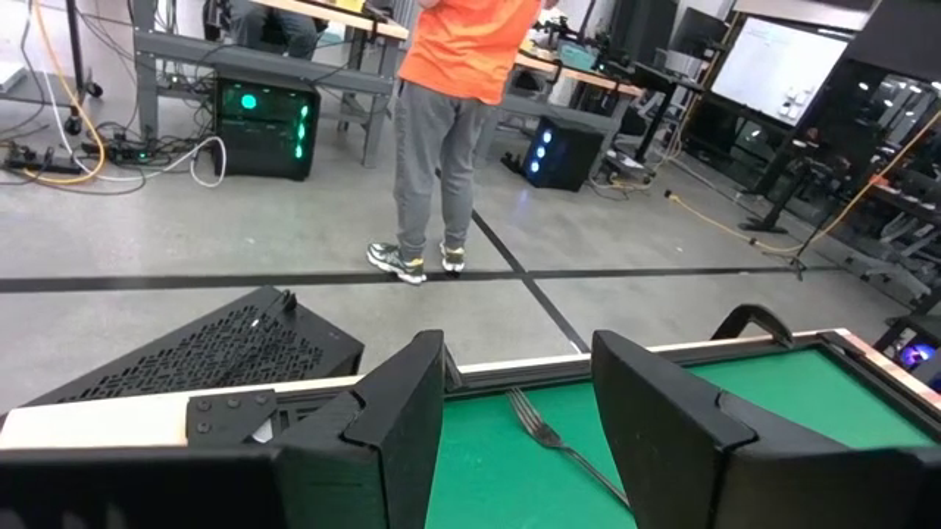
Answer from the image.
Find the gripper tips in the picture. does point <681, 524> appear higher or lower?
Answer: lower
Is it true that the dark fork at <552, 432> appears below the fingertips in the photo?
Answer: yes
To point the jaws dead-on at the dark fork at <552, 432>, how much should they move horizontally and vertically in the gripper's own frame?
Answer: 6.3 centimeters right / 24.9 centimeters down
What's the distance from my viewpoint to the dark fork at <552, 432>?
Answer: 45.9 centimeters
